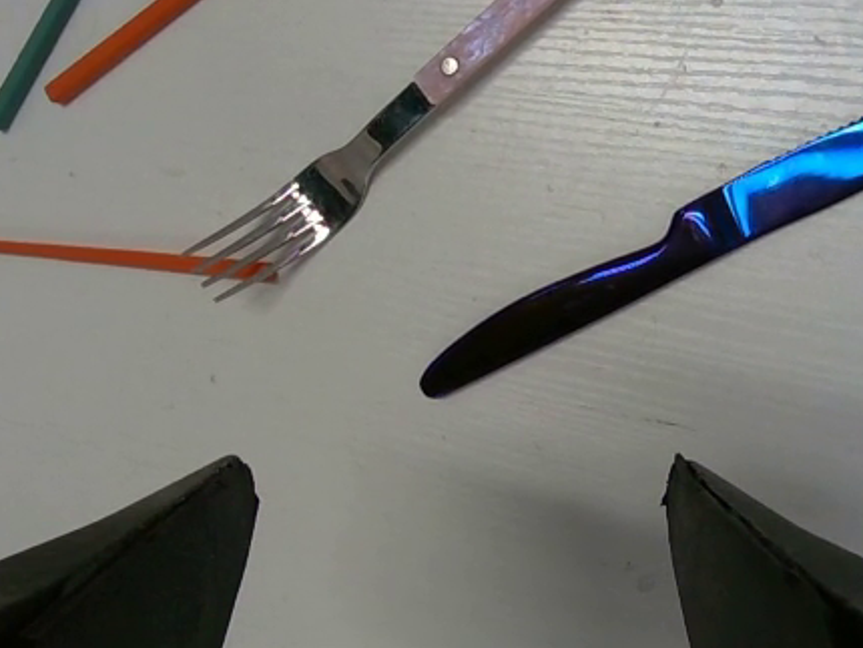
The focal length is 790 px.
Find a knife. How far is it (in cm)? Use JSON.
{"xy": [845, 161], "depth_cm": 22.2}
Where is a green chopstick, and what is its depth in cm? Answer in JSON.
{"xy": [47, 31], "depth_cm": 29.1}
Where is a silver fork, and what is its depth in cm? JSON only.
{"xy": [320, 201], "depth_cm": 27.2}
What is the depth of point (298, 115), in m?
0.272
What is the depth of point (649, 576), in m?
0.264
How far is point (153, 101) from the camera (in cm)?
28.8
